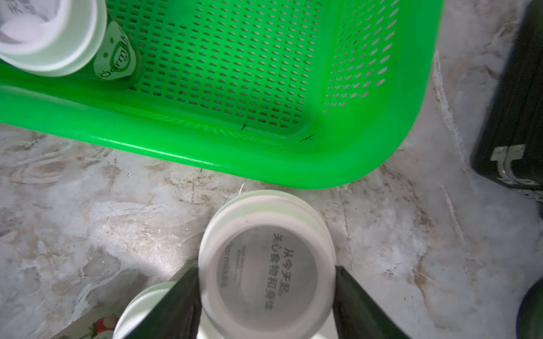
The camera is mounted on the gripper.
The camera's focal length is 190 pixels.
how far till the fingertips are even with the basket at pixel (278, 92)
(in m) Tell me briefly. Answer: 0.144 metres along the approach axis.
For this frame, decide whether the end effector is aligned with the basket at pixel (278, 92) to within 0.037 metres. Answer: no
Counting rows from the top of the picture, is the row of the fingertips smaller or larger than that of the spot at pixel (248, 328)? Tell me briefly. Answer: The row number is smaller for the fingertips.
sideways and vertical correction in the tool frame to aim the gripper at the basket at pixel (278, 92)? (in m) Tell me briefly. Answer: Go 0.009 metres right and 0.066 metres up.
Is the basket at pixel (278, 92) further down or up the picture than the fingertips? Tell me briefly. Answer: In the picture, the basket at pixel (278, 92) appears further up.
